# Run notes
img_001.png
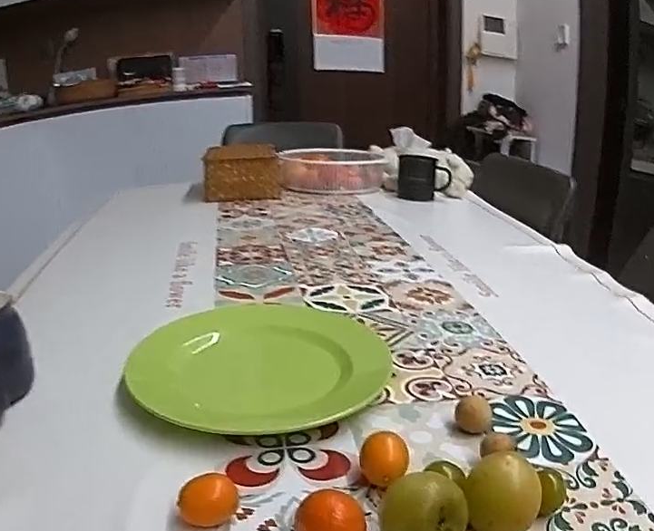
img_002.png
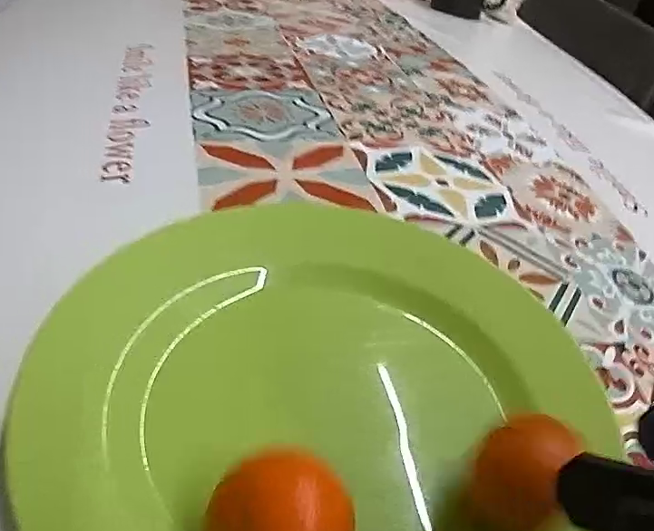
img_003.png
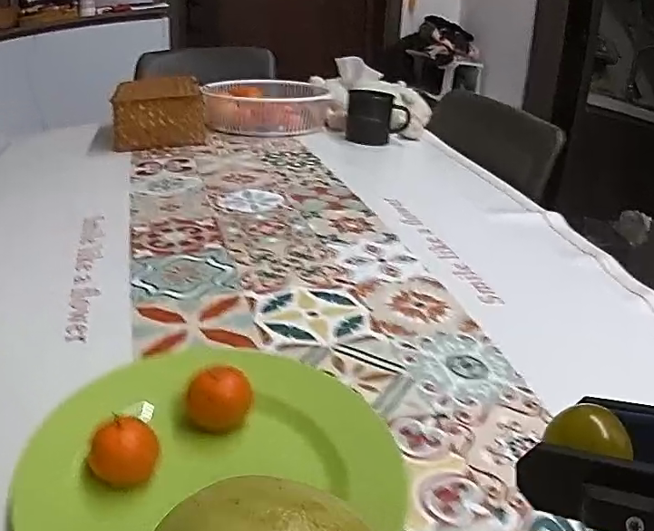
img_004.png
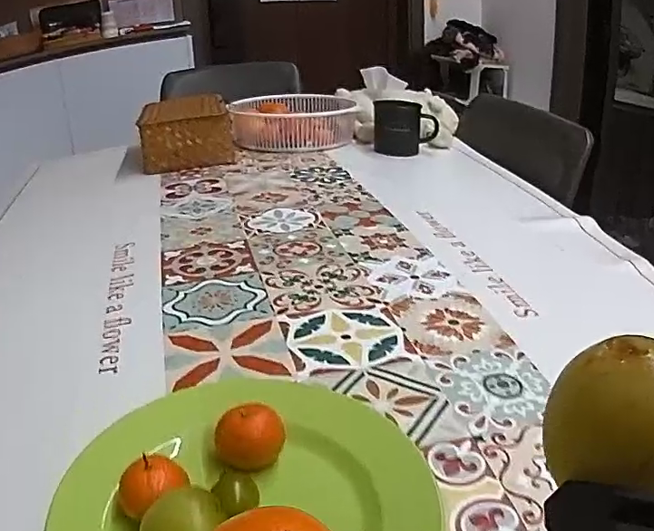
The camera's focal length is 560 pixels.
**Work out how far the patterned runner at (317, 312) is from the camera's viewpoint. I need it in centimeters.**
49.5 centimeters

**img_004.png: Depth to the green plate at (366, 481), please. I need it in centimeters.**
30.4 centimeters

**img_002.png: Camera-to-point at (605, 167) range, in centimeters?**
44.9 centimeters

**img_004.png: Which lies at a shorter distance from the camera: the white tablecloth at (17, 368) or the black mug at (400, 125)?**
the white tablecloth

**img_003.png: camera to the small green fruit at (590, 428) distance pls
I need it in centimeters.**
13.7 centimeters

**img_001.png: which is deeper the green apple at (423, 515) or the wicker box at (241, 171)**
the wicker box

